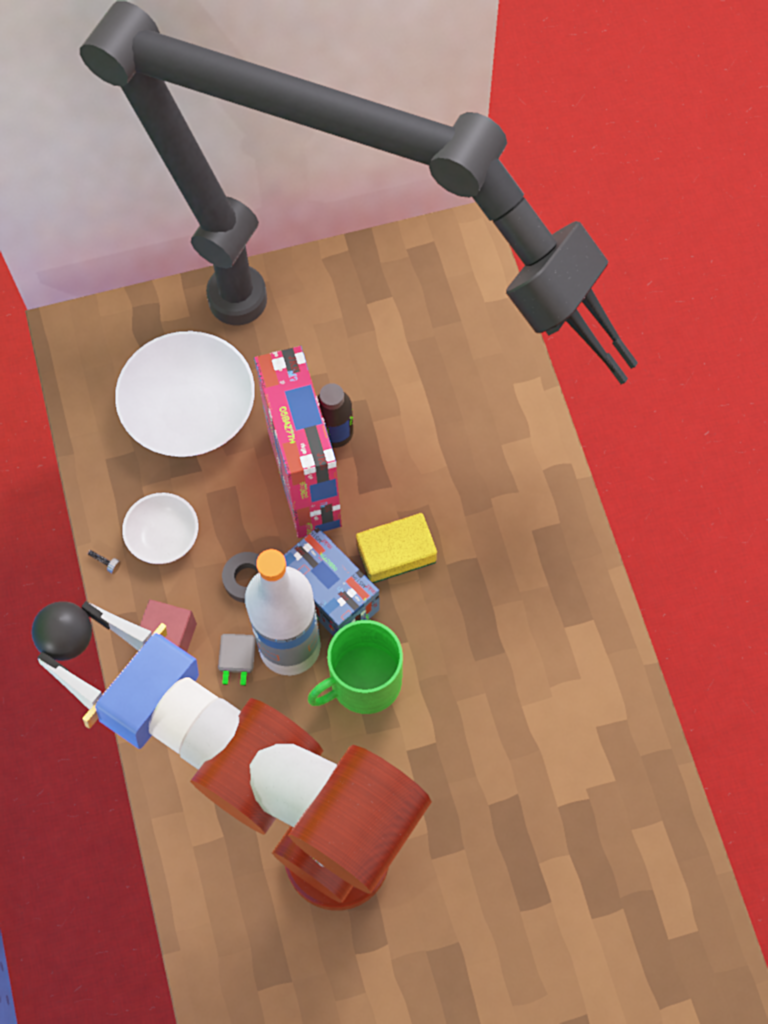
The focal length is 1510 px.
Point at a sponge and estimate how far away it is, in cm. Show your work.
Pixel: (396, 548)
Opposite edges: (362, 559), (430, 537)
Size in the image = sqrt((430 - 362)**2 + (559 - 537)**2) = 71 px
True size ~ 9.0 cm
Depth = focal length * true size / size in the image = 1510 * 9.0 / 71 = 191.4 cm
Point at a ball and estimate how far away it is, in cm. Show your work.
Pixel: (62, 630)
Opposite edges: (36, 616), (88, 644)
Size in the image = sqrt((88 - 36)**2 + (644 - 616)**2) = 59 px
True size ~ 6.1 cm
Depth = focal length * true size / size in the image = 1510 * 6.1 / 59 = 156.1 cm
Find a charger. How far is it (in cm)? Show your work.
Pixel: (236, 655)
Opposite edges: (219, 658), (253, 661)
Size in the image = sqrt((253 - 219)**2 + (661 - 658)**2) = 34 px
True size ~ 4.2 cm
Depth = focal length * true size / size in the image = 1510 * 4.2 / 34 = 186.5 cm
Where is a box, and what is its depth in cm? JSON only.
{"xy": [299, 440], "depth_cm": 174.9}
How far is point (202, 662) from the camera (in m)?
1.865
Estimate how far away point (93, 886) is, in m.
2.410
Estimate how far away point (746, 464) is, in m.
2.674
